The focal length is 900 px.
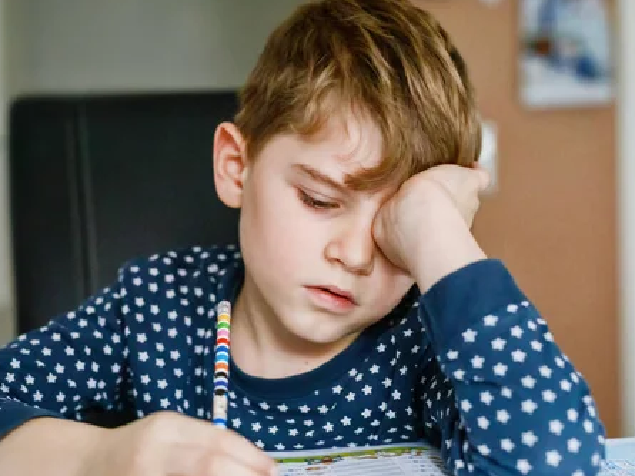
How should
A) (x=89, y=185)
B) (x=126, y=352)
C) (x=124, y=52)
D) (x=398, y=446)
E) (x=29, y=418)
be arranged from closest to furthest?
(x=29, y=418), (x=398, y=446), (x=126, y=352), (x=89, y=185), (x=124, y=52)

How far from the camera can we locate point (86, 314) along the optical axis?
0.94m

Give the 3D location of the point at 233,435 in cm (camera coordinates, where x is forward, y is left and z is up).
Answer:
(58, 5, -13)

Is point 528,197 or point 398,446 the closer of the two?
point 398,446

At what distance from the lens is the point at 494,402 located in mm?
668

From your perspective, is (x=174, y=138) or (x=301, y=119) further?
(x=174, y=138)

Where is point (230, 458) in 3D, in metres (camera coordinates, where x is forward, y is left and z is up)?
(0.57, 0.06, -0.14)

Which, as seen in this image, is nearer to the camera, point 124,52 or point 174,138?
point 174,138

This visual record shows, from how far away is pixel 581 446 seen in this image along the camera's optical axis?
2.10ft

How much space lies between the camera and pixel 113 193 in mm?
1160

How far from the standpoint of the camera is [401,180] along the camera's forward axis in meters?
0.80

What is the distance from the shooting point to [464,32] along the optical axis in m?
2.46

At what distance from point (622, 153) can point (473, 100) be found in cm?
178

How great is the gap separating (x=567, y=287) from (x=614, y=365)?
273 millimetres

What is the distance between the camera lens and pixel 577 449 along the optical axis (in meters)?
0.64

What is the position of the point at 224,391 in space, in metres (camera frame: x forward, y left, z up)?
(0.65, 0.07, -0.11)

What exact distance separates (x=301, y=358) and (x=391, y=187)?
22cm

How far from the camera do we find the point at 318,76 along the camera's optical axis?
2.70 feet

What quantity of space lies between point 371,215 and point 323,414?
215 mm

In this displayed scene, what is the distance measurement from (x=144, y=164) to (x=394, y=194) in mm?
470

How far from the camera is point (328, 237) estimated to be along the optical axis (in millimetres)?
785

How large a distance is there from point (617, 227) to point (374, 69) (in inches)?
74.6

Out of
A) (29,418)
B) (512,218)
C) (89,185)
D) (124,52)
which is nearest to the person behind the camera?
(29,418)
